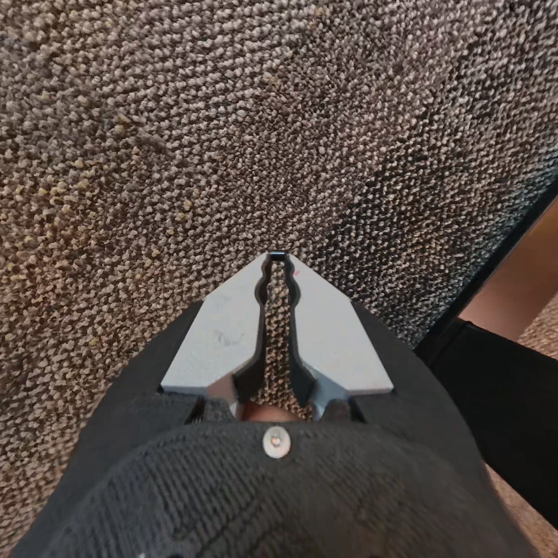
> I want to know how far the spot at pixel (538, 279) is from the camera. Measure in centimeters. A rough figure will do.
22cm.
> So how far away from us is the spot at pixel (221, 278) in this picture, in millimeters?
182mm.
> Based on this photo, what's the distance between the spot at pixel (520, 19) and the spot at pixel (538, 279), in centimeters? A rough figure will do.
21cm.
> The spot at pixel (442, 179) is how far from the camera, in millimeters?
197mm.
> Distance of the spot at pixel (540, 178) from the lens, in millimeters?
214mm.
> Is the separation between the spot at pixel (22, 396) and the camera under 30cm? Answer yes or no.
Yes.
